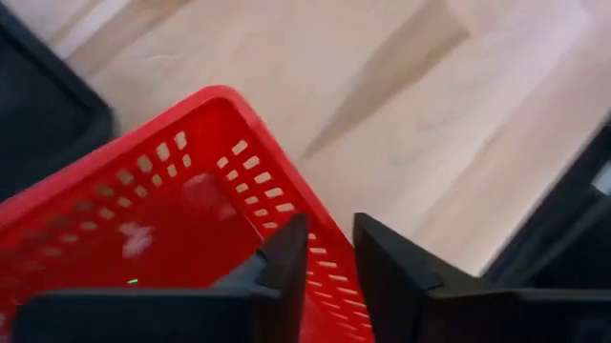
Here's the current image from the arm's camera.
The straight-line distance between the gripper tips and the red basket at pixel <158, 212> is 8.6 cm.
